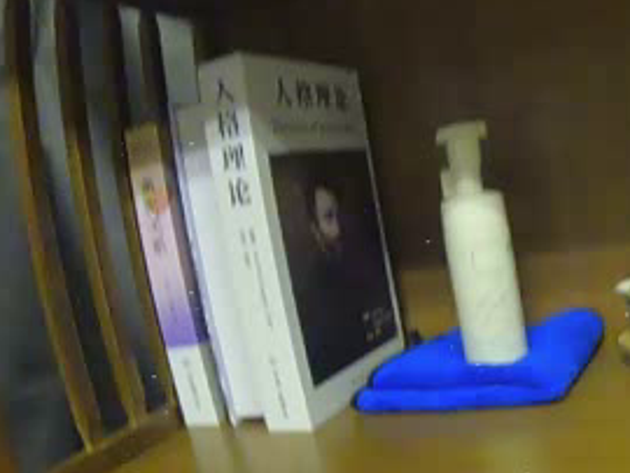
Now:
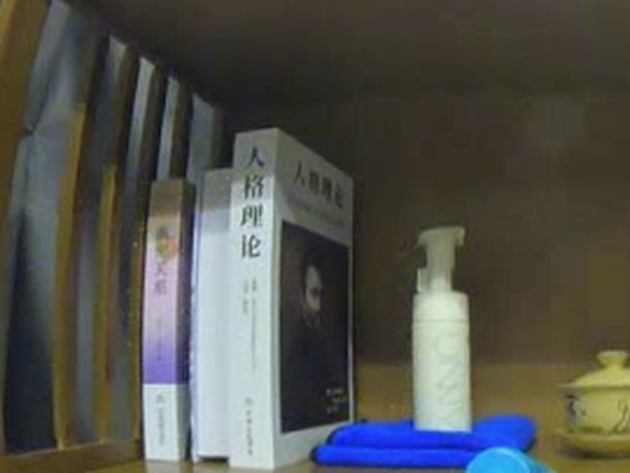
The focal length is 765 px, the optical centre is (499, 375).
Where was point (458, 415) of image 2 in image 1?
[508, 335]
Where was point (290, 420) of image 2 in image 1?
[322, 368]
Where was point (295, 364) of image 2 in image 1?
[318, 303]
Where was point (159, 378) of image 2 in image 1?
[181, 341]
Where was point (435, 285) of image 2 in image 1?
[462, 188]
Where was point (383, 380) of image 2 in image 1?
[431, 288]
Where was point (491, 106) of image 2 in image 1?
out of view
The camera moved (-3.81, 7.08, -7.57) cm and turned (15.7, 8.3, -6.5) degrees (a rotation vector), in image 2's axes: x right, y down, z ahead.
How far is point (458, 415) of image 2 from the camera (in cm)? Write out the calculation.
In image 1: (508, 335)
Lens distortion: too large to triangulate
Depth ≈ 56.5 cm
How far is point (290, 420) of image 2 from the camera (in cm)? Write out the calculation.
In image 1: (322, 368)
Lens distortion: too large to triangulate
Depth ≈ 52.4 cm
